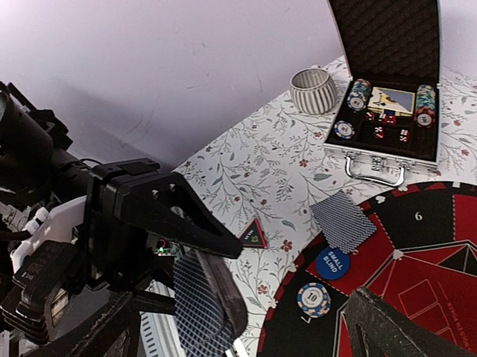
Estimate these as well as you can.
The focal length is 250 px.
If the gripper and the striped poker chip at pixel x=314, y=299 were listed in the camera's left-to-right order, would the striped poker chip at pixel x=314, y=299 come last? yes
Should the operator aim the camera further right or left to frame the striped poker chip at pixel x=314, y=299 in the middle? right
